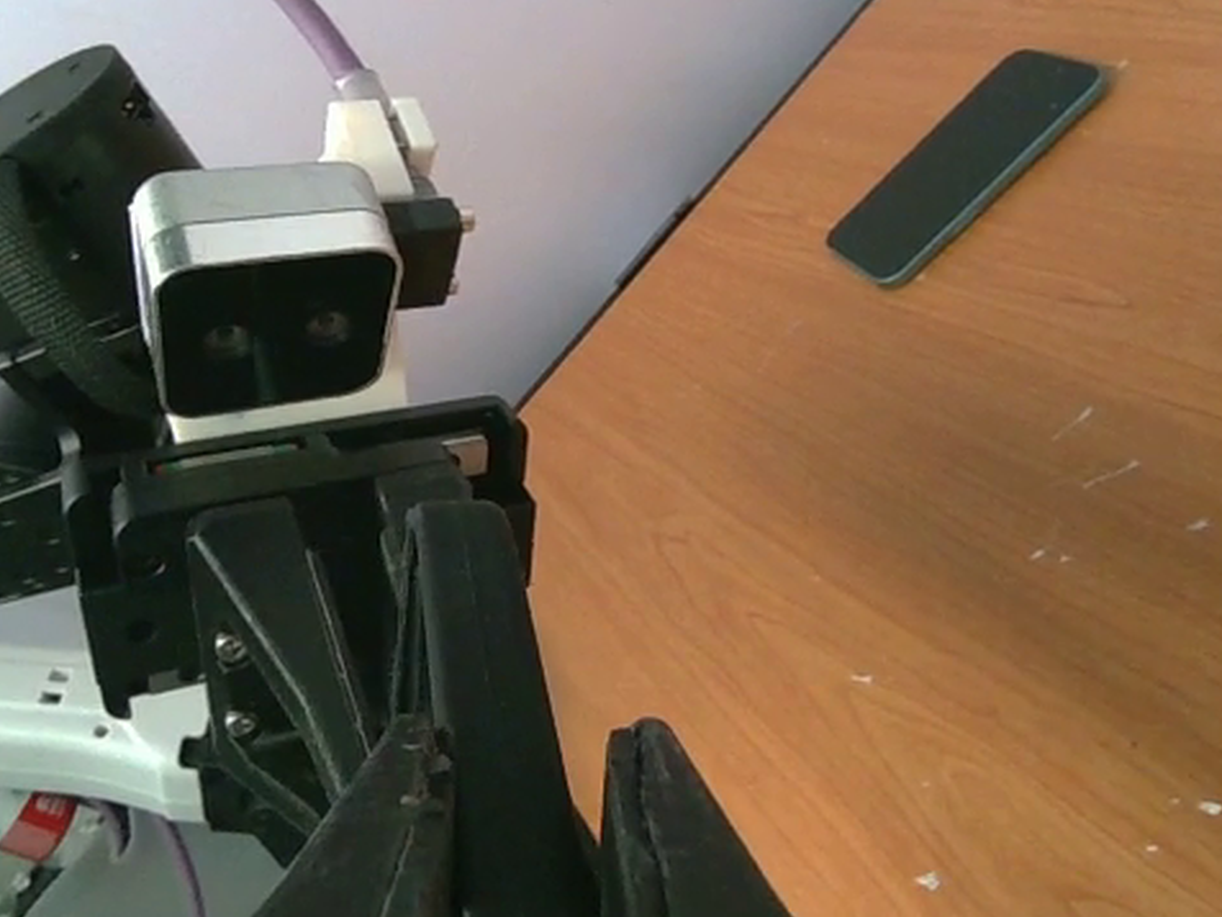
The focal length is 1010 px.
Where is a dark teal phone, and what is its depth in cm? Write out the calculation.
Position in the image: (969, 165)
Endpoints: (857, 271), (1070, 59)
Size in the image = sqrt((1070 - 857)**2 + (271 - 59)**2) = 301 px
Actual size ~ 15.0 cm
Distance from the camera = focal length * actual size / size in the image = 1010 * 15.0 / 301 = 50.3 cm
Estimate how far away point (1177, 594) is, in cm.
34.1
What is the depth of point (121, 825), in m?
0.736
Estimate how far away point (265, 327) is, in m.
0.175
